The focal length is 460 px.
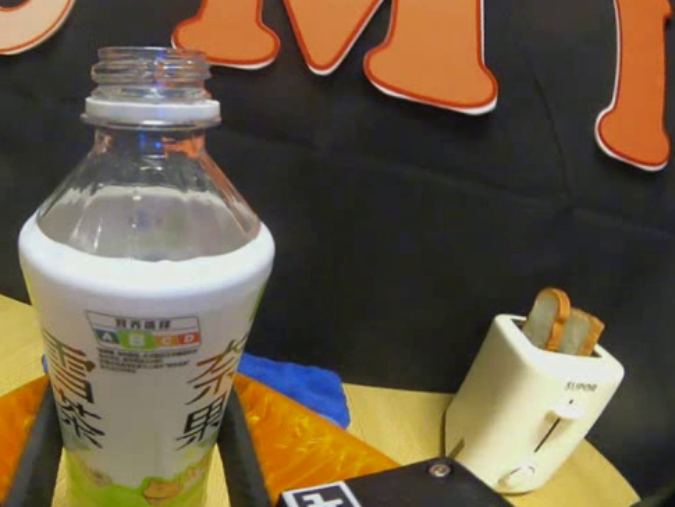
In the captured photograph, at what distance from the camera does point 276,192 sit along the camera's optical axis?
1.498ft

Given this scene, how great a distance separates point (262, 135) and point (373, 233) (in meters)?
0.164

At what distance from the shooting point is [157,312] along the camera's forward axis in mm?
74

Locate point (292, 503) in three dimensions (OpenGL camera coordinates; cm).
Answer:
(-0.2, -5.6, -7.7)

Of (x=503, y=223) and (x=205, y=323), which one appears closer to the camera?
(x=205, y=323)

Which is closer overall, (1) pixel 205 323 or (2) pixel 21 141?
(1) pixel 205 323

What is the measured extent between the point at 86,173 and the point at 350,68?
0.398 m

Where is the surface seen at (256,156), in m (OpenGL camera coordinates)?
(-0.081, 0.113, -0.445)

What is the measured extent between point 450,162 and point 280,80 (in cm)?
20.2

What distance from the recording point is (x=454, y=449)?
0.400 metres

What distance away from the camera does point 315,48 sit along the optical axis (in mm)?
413

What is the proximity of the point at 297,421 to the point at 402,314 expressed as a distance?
400 millimetres

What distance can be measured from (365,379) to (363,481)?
1.541 feet

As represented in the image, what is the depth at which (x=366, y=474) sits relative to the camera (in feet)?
0.318

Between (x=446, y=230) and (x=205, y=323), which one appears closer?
(x=205, y=323)

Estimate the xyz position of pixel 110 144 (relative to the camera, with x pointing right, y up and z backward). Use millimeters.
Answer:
(-45, 25, -79)

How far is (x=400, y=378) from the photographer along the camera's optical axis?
1.783 feet

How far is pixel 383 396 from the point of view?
1.761 feet

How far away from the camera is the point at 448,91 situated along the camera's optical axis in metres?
0.429

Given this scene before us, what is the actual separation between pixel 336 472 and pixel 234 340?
0.046 meters

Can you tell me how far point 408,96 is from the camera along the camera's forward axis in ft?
1.410
